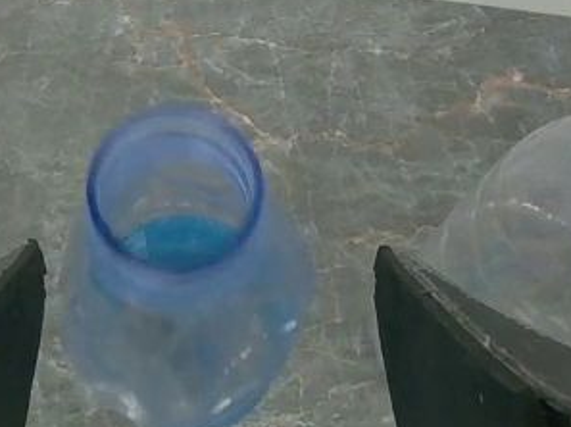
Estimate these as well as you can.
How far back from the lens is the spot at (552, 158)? ~18.6 cm
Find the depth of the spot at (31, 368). ~13.8 cm
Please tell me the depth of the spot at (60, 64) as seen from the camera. ~36.8 cm
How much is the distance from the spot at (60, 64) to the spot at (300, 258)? ~15.5 cm
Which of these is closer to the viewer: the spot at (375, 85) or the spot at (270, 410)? The spot at (270, 410)
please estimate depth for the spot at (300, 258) ~34.7 cm
